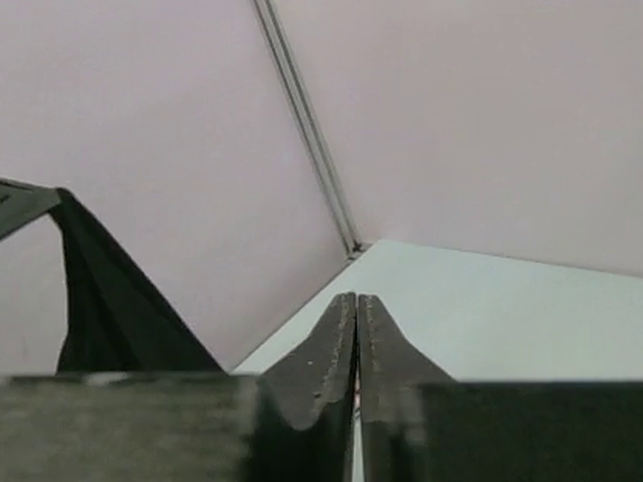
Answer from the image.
Depth of the surface at <473, 155> from the viewer? Report lengths in cm.
91.3cm

Where along the depth axis is the surface at <444, 127>, counting from the camera? Report lengths in cm.
92.4cm

Measure how far the surface at <432, 107> and the surface at <479, 201> are from each other. Report lengths in cm.
17.3cm

100cm: is the surface at <581, 306> farther than that from the camera?
nope

